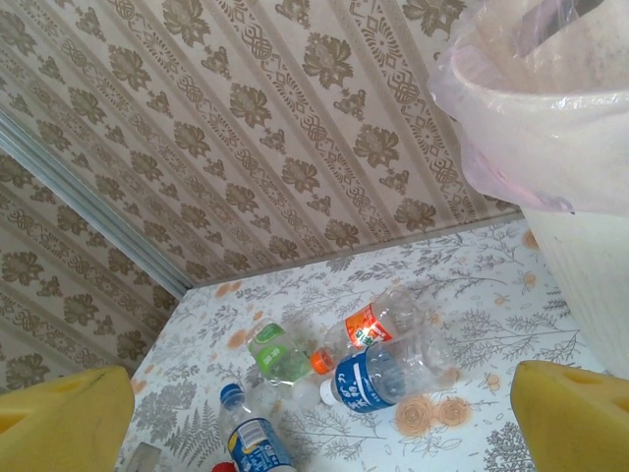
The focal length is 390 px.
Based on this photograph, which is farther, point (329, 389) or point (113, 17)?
point (113, 17)

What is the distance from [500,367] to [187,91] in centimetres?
55.3

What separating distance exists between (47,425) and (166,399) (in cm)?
68.5

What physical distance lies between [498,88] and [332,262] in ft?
1.687

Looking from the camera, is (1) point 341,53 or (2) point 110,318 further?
(2) point 110,318

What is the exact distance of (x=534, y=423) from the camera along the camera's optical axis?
86 mm

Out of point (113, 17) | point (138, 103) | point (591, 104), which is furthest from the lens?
point (138, 103)

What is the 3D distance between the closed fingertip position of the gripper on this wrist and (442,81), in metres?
0.213

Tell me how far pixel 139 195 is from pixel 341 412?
1.966 ft

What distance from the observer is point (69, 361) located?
0.758 meters

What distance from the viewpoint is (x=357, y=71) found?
1.572 feet

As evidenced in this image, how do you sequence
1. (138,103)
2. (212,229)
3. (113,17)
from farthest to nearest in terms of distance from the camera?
(212,229)
(138,103)
(113,17)

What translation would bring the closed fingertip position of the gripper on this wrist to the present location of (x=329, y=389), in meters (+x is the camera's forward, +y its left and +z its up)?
(0.355, -0.013, -0.145)

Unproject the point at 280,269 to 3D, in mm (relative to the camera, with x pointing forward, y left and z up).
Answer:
(780, 74, -69)

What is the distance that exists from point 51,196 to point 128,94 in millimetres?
340

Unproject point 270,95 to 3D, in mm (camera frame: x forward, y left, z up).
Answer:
(539, 66, 197)

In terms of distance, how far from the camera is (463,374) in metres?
0.407

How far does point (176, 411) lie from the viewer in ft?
2.063

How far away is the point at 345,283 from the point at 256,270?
11.17 inches

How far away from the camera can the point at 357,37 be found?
45.0cm

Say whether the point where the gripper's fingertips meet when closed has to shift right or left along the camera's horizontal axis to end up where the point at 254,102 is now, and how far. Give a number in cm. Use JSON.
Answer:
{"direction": "left", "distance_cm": 9.3}

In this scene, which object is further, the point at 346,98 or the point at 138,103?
the point at 138,103

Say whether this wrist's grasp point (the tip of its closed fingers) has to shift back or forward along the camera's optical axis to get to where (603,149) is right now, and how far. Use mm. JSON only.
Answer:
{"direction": "forward", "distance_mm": 58}

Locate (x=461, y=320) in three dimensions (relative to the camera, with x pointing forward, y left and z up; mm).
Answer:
(455, -171, -100)

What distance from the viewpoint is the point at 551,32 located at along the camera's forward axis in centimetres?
30.4

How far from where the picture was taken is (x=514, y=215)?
20.66 inches

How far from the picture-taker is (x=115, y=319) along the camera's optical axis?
0.846 metres
